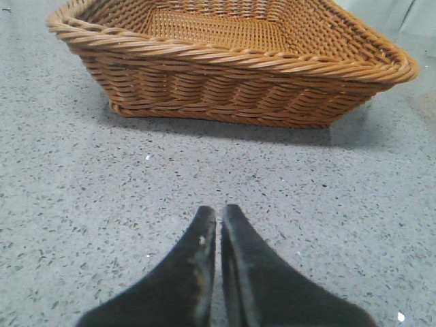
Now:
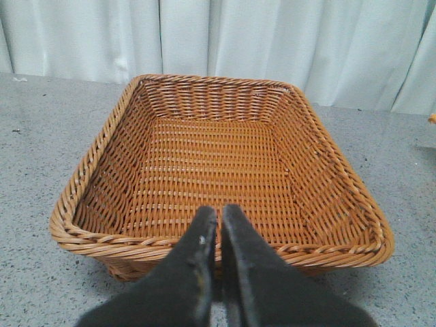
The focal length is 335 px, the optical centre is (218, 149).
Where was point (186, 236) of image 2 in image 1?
on the gripper
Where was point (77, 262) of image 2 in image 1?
[76, 100]
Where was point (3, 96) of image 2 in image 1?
out of view
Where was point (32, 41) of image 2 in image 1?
out of view
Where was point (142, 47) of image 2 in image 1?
out of view
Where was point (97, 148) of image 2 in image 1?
out of view
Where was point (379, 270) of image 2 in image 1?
[392, 129]
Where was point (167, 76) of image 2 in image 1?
out of view
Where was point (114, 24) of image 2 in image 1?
out of view
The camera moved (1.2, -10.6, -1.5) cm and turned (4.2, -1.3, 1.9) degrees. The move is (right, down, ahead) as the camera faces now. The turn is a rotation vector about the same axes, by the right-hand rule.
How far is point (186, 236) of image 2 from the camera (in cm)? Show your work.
Match in image 1: it moves with the camera, so can't triangulate
Depth ≈ 8.8 cm
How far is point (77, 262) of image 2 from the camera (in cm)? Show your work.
Match in image 1: (76, 100)
Lens distortion: small
Corrected for the turn = (76, 100) rotated by (-4.2, 1.3, -1.9) degrees = (85, 130)
Parallax in y = 130 − 262 = -132 px
Pixels from centre = 130 − 149 = -19 px
Depth = (focal length × move down − pixels from centre × move ahead) / parallax = (335 × (-10.6) − (-19) × (-1.5)) / (-132) = (-3551 − 28.5) / (-132) = -3579.5 / (-132) = 27.1 cm
